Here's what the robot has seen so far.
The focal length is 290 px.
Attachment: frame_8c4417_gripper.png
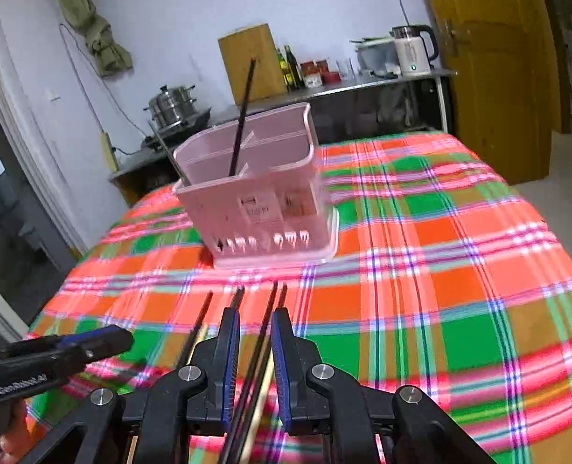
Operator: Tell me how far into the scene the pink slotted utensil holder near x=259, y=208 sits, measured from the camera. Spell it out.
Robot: twenty-seven centimetres
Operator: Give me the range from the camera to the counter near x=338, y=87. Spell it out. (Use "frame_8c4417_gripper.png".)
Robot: one hundred nineteen centimetres
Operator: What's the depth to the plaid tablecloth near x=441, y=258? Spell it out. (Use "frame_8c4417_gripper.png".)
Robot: twenty-four centimetres
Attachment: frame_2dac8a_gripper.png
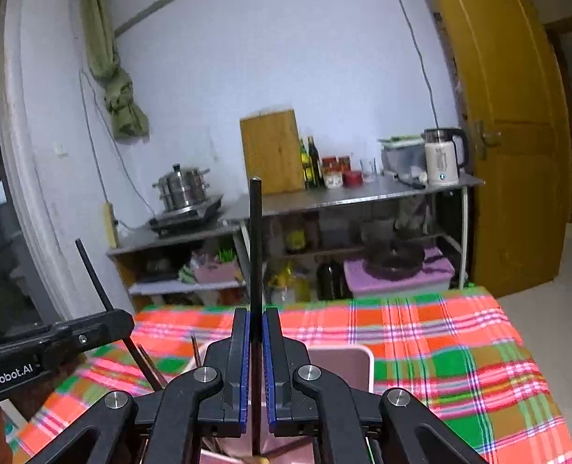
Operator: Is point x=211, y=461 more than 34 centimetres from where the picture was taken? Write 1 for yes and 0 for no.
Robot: 0
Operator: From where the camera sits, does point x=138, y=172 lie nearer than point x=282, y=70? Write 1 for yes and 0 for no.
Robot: 0
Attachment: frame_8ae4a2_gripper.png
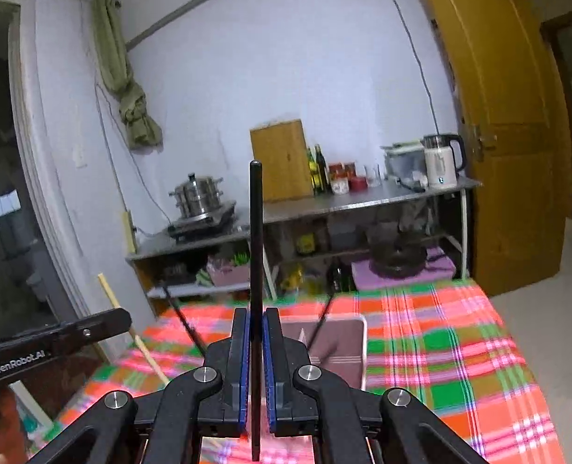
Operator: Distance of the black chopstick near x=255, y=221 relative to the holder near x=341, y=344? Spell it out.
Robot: twenty-five centimetres
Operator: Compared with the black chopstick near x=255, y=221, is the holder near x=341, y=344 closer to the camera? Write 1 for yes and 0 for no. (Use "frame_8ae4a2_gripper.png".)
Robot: 0
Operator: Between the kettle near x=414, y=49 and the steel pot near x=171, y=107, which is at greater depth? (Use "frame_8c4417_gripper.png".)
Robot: the steel pot
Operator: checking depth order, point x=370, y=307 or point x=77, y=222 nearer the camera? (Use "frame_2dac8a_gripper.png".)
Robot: point x=370, y=307
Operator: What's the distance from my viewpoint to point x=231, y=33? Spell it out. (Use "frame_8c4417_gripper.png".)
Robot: one hundred thirty-five centimetres
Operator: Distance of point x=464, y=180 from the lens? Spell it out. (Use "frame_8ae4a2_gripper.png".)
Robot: one hundred eighteen centimetres
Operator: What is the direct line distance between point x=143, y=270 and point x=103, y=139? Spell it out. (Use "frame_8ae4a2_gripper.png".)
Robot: seventy-nine centimetres
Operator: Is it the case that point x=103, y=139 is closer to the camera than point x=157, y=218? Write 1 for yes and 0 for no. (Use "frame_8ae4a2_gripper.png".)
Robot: 1
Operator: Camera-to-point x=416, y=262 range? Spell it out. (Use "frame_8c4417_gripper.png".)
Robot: twenty-five centimetres
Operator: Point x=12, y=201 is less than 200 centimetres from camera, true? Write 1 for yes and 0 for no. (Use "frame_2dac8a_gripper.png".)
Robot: 1
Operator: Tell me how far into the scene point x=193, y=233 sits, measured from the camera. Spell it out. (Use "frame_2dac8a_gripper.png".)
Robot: one hundred twenty-three centimetres
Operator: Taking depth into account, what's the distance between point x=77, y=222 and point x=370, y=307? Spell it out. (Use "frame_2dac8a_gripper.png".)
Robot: one hundred thirty-one centimetres
